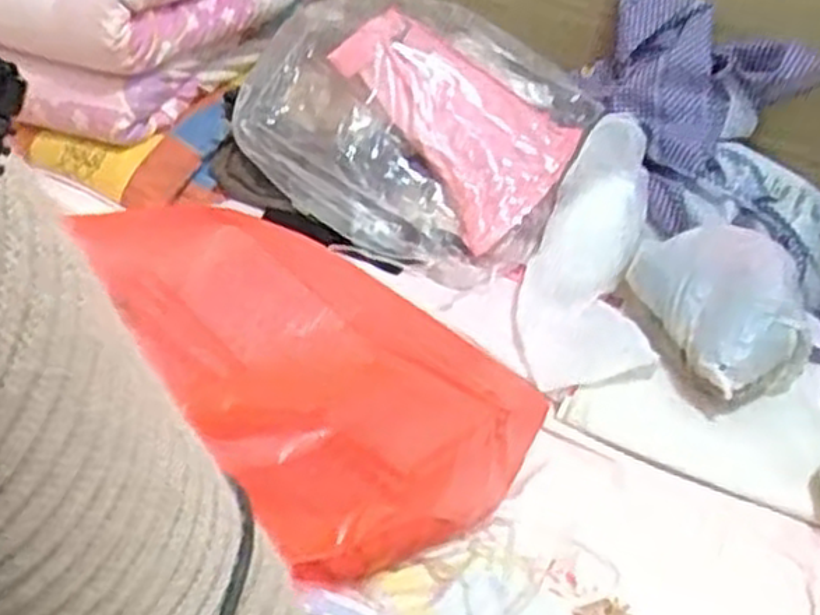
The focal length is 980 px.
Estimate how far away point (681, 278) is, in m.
0.964
